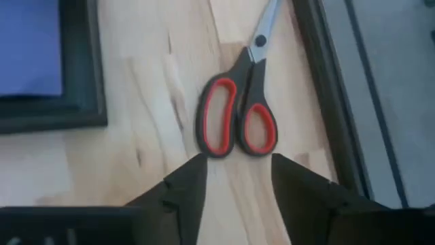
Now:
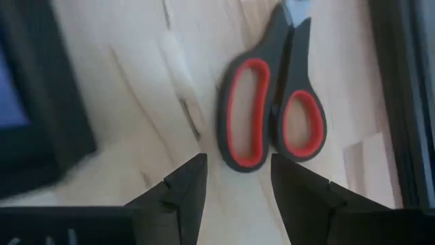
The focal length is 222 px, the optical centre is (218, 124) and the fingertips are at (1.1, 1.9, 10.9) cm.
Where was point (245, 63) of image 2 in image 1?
[219, 81]
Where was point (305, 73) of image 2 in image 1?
[262, 93]
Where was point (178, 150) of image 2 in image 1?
[166, 136]
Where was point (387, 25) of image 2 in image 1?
[320, 68]
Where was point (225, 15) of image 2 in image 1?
[209, 49]
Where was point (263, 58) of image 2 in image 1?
[232, 79]
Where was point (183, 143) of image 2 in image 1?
[170, 132]
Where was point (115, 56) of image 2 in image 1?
[131, 66]
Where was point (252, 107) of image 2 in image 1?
[223, 113]
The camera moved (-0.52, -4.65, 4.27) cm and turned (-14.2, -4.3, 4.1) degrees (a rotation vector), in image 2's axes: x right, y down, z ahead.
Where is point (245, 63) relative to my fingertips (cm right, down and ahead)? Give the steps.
Match in image 1: (219, 81)
Lens distortion: small
With the camera's turn undone = (219, 81) rotated by (14.2, 4.3, -4.1) degrees = (231, 19)
Disparity in y = 19 - 63 = -44 px
Pixels from centre = 19 - 124 = -105 px
Depth = (focal length * move down - pixels from centre * move ahead) / disparity = (222 * (-4.65) - (-105) * 4.27) / (-44) = (-1032.3 - (-448.35)) / (-44) = -583.95 / (-44) = 13.3 cm
Right of the camera = (x - centre x) * depth / focal length = (245 - 218) * 13.3 / 222 = 1.6 cm
Down from the camera = (y - centre y) * depth / focal length = (63 - 124) * 13.3 / 222 = -3.7 cm
Offset = (right, down, depth) - fingertips = (1.6, -3.7, 13.3) - (1.1, 1.9, 10.9) = (0.5, -5.6, 2.4) cm
Between the fingers? no
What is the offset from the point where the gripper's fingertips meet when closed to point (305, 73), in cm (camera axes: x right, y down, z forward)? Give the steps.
Match in image 1: (262, 93)
Lens distortion: small
With the camera's turn undone = (262, 93) rotated by (14.2, 4.3, -4.1) degrees = (279, 28)
Disparity in y = 28 - 73 = -45 px
Pixels from centre = 28 - 124 = -96 px
Depth = (focal length * move down - pixels from centre * move ahead) / disparity = (222 * (-4.65) - (-96) * 4.27) / (-45) = (-1032.3 - (-409.92)) / (-45) = -622.38 / (-45) = 13.8 cm
Right of the camera = (x - centre x) * depth / focal length = (305 - 218) * 13.8 / 222 = 5.4 cm
Down from the camera = (y - centre y) * depth / focal length = (73 - 124) * 13.8 / 222 = -3.2 cm
Offset = (right, down, depth) - fingertips = (5.4, -3.2, 13.8) - (1.1, 1.9, 10.9) = (4.3, -5.1, 2.9) cm
Between the fingers? no
